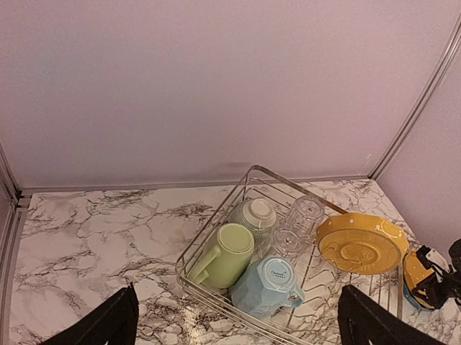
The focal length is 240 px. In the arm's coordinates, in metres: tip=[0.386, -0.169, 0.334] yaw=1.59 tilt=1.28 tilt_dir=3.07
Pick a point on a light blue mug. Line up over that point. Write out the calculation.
Light blue mug: at (266, 287)
Spot straight below the gripper: below the picture
Offset right in the picture ≈ 0.095 m
Offset up in the picture ≈ 0.091 m
Picture right, in the arm's axes = (cos(yaw), sin(yaw)) = (cos(1.59), sin(1.59)) = (-0.019, 1.000)
Picture up, in the arm's axes = (-sin(yaw), cos(yaw)) = (-1.000, -0.019)
Move = offset right × picture right + offset up × picture up = 0.095 × (-0.019, 1.000) + 0.091 × (-1.000, -0.019) = (-0.093, 0.093) m
Target = tip + move = (0.386, -0.169) + (-0.093, 0.093) = (0.293, -0.076) m
Distance to move = √((-0.093)² + 0.093²) = 0.132 m
Lined up already (within 0.02 m)? 0.132 ≥ 0.02, so no
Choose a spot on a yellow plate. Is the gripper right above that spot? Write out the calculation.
Yellow plate: at (361, 244)
Spot straight below the gripper: below the picture
Offset right in the picture ≈ 0.284 m
Offset up in the picture ≈ 0.174 m
Picture right, in the arm's axes = (cos(yaw), sin(yaw)) = (cos(1.59), sin(1.59)) = (-0.019, 1.000)
Picture up, in the arm's axes = (-sin(yaw), cos(yaw)) = (-1.000, -0.019)
Move = offset right × picture right + offset up × picture up = 0.284 × (-0.019, 1.000) + 0.174 × (-1.000, -0.019) = (-0.179, 0.281) m
Target = tip + move = (0.386, -0.169) + (-0.179, 0.281) = (0.207, 0.112) m
Distance to move = √((-0.179)² + 0.281²) = 0.333 m
Lined up (within 0.02 m)? 0.333 ≥ 0.02, so no
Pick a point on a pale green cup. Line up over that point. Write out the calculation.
Pale green cup: at (225, 259)
Spot straight below the gripper: below the picture
Offset right in the picture ≈ 0.042 m
Offset up in the picture ≈ 0.143 m
Picture right, in the arm's axes = (cos(yaw), sin(yaw)) = (cos(1.59), sin(1.59)) = (-0.019, 1.000)
Picture up, in the arm's axes = (-sin(yaw), cos(yaw)) = (-1.000, -0.019)
Move = offset right × picture right + offset up × picture up = 0.042 × (-0.019, 1.000) + 0.143 × (-1.000, -0.019) = (-0.144, 0.039) m
Target = tip + move = (0.386, -0.169) + (-0.144, 0.039) = (0.242, -0.130) m
Distance to move = √((-0.144)² + 0.039²) = 0.149 m
Lined up already (within 0.02 m)? 0.149 ≥ 0.02, so no
